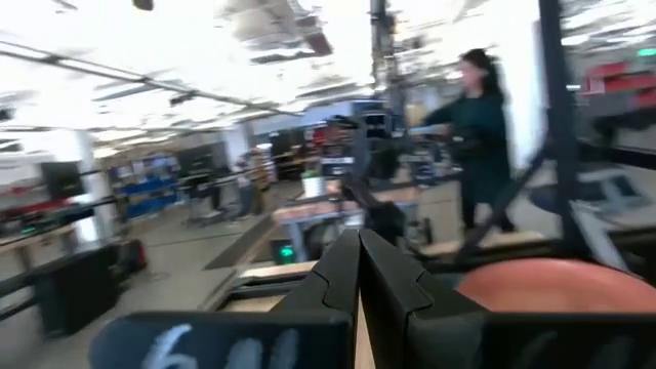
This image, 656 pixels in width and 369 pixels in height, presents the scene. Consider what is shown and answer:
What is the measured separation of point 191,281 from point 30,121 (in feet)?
10.039

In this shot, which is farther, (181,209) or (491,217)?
(181,209)

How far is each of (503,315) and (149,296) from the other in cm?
384.4

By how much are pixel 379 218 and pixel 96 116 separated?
208.88 inches

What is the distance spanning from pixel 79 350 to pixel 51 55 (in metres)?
3.084

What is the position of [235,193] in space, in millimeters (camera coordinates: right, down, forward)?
(-1520, 93, 5321)

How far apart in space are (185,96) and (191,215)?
185.8 cm

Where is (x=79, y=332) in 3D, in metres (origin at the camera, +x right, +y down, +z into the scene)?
(-2.104, 1.219, 2.756)

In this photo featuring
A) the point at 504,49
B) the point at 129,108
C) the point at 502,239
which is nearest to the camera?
the point at 502,239

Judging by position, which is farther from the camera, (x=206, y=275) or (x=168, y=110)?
(x=168, y=110)

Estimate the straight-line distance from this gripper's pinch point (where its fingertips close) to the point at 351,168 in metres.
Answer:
0.427

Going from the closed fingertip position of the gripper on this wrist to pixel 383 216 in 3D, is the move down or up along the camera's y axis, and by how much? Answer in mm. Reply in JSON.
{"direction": "down", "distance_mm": 40}

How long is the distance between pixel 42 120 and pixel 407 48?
490.8 centimetres

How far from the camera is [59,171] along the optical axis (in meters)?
3.398

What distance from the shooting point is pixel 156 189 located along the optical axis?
517.3cm

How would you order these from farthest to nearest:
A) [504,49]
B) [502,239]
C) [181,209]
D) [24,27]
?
1. [181,209]
2. [504,49]
3. [24,27]
4. [502,239]

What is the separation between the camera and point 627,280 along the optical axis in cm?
47.1

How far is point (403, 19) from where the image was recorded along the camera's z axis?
450.8cm

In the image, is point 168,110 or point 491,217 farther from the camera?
point 168,110

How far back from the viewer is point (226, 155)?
5231 mm

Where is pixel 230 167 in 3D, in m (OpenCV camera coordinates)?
(-1.586, -0.314, 5.264)

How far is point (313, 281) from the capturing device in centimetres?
6.9

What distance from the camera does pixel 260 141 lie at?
5244 millimetres

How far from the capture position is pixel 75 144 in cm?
448.7

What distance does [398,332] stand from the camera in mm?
65

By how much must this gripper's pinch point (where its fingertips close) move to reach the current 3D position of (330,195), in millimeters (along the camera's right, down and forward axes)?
(-8, 27, 1850)

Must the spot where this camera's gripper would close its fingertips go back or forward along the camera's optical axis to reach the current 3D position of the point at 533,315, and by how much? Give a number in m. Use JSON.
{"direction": "back", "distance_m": 0.074}
